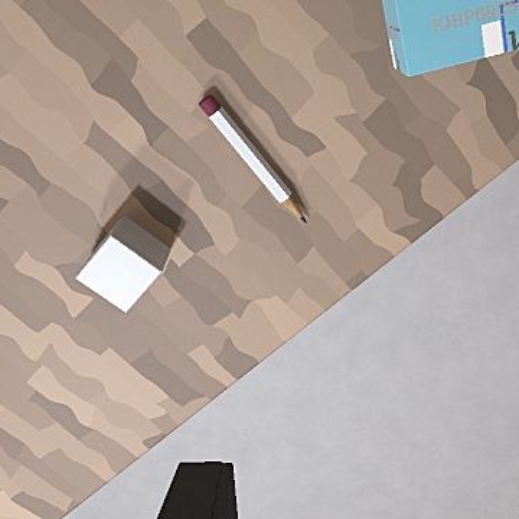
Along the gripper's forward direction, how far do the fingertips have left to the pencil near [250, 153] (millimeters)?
The pencil near [250, 153]: 245 millimeters.
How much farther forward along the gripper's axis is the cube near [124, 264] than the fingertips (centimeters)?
About 21.4 centimeters.
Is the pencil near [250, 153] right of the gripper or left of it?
Looks like left.
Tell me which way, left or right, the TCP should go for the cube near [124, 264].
Left, no doubt.
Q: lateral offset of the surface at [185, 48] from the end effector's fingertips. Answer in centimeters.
Looks like 8.6 centimeters to the left.
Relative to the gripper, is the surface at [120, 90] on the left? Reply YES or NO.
YES
